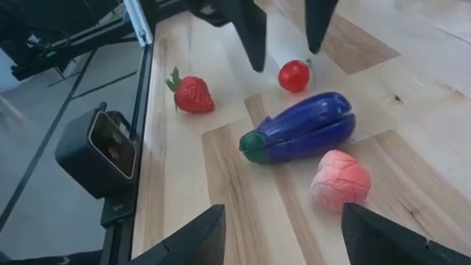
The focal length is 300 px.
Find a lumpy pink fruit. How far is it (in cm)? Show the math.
Pixel: (341, 181)
Opposite edges: (329, 208), (354, 158)
Size in pixels = √((354 − 329)² + (208 − 158)²) = 56 px
Real size ≈ 2.8 cm
Depth = focal length × real size / size in pixels = 300 × 2.8 / 56 = 15.0 cm
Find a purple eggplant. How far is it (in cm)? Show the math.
Pixel: (307, 131)
Opposite edges: (247, 157), (351, 109)
Size in pixels = √((351 − 247)² + (157 − 109)²) = 115 px
Real size ≈ 7.0 cm
Depth = focal length × real size / size in pixels = 300 × 7.0 / 115 = 18.3 cm
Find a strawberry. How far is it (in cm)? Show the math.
Pixel: (193, 100)
Opposite edges: (166, 83), (214, 104)
Size in pixels = √((214 − 166)² + (104 − 83)²) = 52 px
Real size ≈ 4.5 cm
Depth = focal length × real size / size in pixels = 300 × 4.5 / 52 = 26.0 cm
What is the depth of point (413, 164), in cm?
16.3
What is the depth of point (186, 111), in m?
0.267
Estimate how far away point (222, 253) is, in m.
0.098
